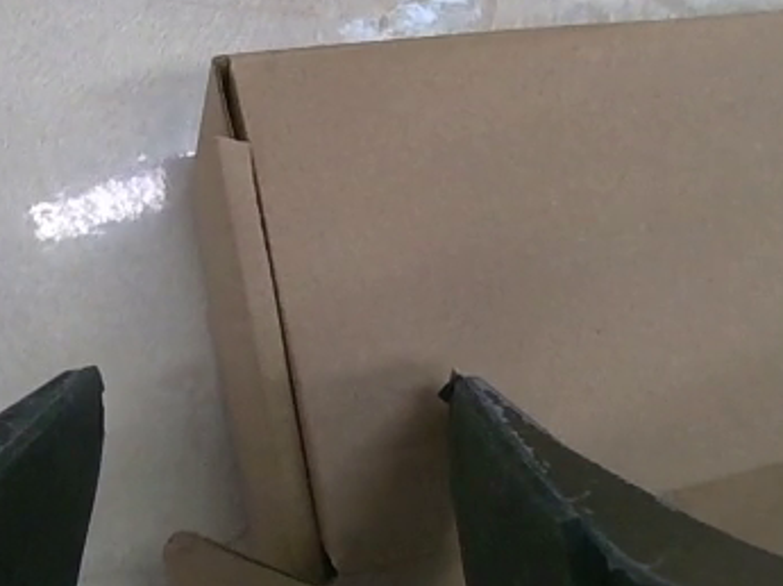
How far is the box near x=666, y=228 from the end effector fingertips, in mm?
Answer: The distance from the fingertips to the box near x=666, y=228 is 84 mm.
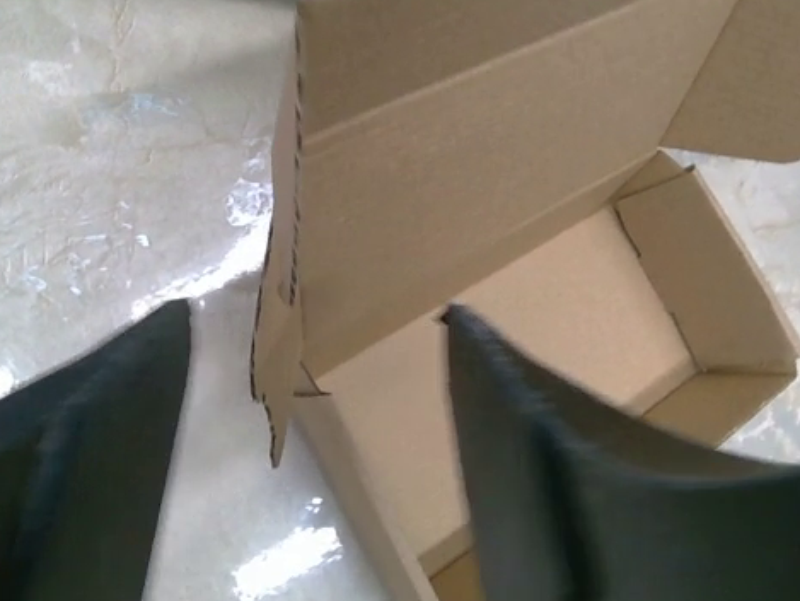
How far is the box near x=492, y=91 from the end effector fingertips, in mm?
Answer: The distance from the fingertips to the box near x=492, y=91 is 73 mm.
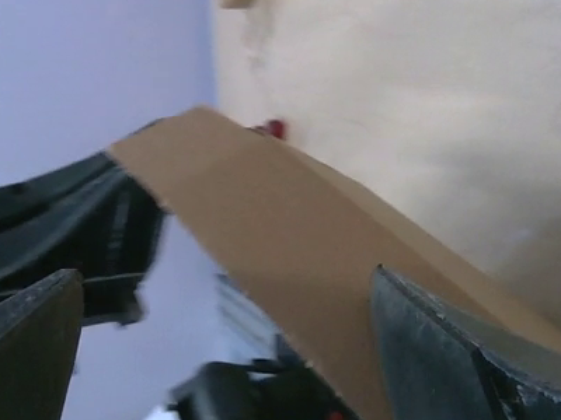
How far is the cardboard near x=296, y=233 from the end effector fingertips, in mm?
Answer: The distance from the fingertips to the cardboard near x=296, y=233 is 33 mm.
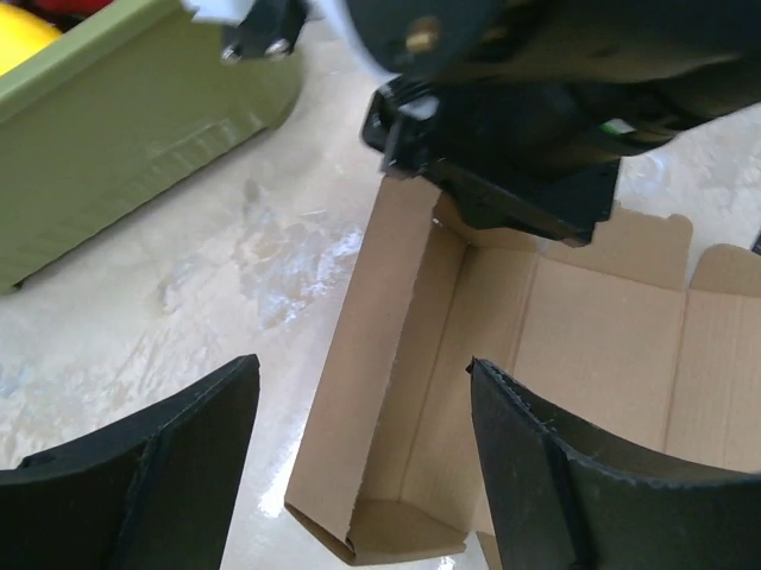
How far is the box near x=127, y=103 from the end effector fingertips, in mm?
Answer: The distance from the fingertips to the box near x=127, y=103 is 202 mm.
